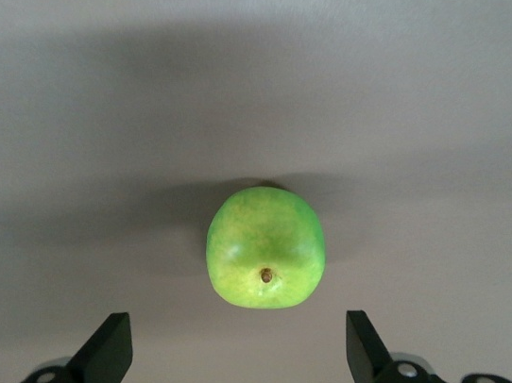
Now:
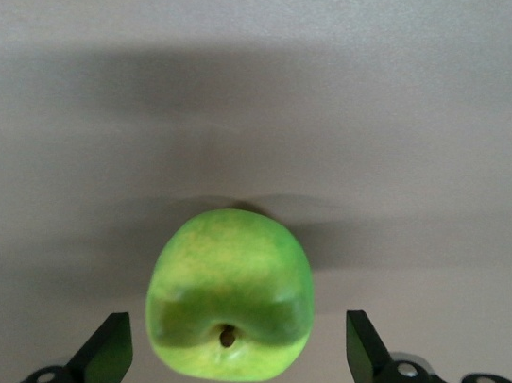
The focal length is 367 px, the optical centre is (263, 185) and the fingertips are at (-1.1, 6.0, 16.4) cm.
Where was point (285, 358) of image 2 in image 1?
[308, 287]
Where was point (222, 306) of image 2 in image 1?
[263, 252]
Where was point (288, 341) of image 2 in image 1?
[309, 276]
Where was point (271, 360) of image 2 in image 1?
[298, 289]
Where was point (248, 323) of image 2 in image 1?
[281, 264]
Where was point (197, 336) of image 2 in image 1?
[247, 275]
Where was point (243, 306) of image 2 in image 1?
[277, 253]
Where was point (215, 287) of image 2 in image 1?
[258, 240]
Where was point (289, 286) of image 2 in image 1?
[307, 237]
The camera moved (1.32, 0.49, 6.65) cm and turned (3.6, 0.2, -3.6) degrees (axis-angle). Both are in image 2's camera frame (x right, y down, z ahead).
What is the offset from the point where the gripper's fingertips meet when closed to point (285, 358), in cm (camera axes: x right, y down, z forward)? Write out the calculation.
Same point in image 1: (308, 287)
Lens distortion: small
Without the rotation = (308, 287) rotated by (-3.6, -0.2, 3.6) degrees = (300, 315)
Shift in y = 315 − 358 = -43 px
Pixels from centre = 315 − 185 = 130 px
Depth = (focal length × move down − pixels from centre × move ahead) ÷ shift = (367 × 0.49 − 130 × 6.65) ÷ (-43) = (179.83 − 864.5) ÷ (-43) = -684.67 ÷ (-43) = 15.9 cm
Right of the camera = (x − centre x) × depth ÷ focal length = (285 − 263) × 15.9 ÷ 367 = 1.0 cm
Down from the camera = (y − centre y) × depth ÷ focal length = (358 − 185) × 15.9 ÷ 367 = 7.5 cm
From the fingertips = (right, down, depth) − fingertips = (1.0, 7.5, 15.9) − (-1.1, 6.0, 16.4) = (2.1, 1.5, -0.5) cm
Would closing now pinch that exact spot? maybe
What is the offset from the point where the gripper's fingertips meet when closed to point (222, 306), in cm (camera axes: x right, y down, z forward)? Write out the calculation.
Same point in image 1: (263, 252)
Lens distortion: small
Without the rotation = (263, 252) rotated by (-3.6, -0.2, 3.6) degrees = (257, 276)
Shift in x = 257 − 222 = 35 px
Pixels from centre = 257 − 263 = -6 px
Depth = (focal length × move right − pixels from centre × move ahead) ÷ shift = (367 × 1.32 − (-6) × 6.65) ÷ 35 = (484.44 − (-39.9)) ÷ 35 = 524.34 ÷ 35 = 15.0 cm
Right of the camera = (x − centre x) × depth ÷ focal length = (222 − 263) × 15.0 ÷ 367 = -1.7 cm
Down from the camera = (y − centre y) × depth ÷ focal length = (306 − 185) × 15.0 ÷ 367 = 4.9 cm
From the fingertips = (right, down, depth) − fingertips = (-1.7, 4.9, 15.0) − (-1.1, 6.0, 16.4) = (-0.6, -1.1, -1.4) cm
Would closing now pinch that exact spot? maybe
